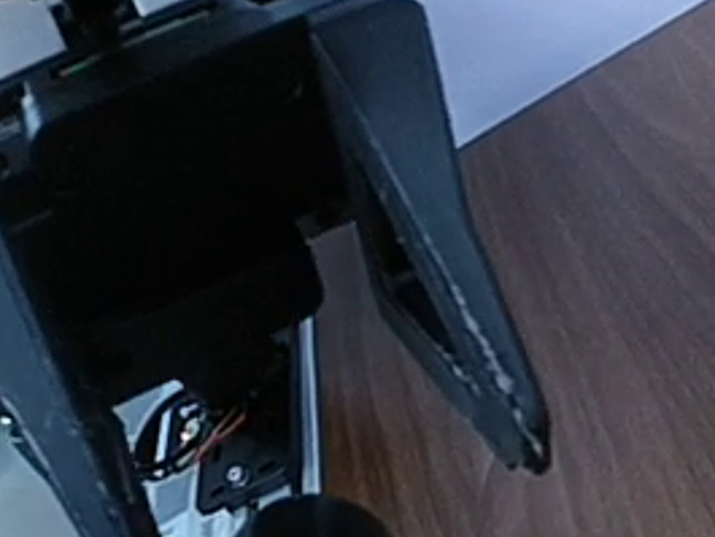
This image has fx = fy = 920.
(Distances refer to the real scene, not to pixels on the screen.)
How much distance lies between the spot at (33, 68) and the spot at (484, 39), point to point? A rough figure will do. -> 22 in
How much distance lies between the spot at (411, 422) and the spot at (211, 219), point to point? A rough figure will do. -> 12 in
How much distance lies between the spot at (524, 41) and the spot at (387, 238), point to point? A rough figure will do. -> 22 in
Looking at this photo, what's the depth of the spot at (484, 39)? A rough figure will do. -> 27 in
